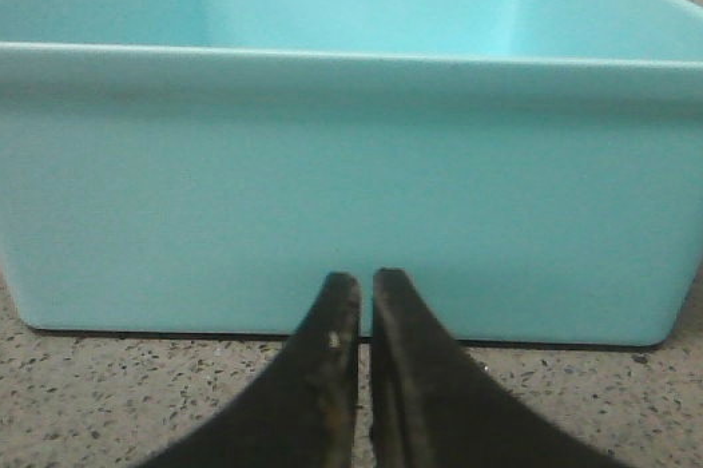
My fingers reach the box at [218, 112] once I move 3.9 cm left, 2.1 cm up and 7.9 cm forward.
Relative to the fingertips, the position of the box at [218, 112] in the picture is higher.
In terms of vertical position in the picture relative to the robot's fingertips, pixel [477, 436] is further down.
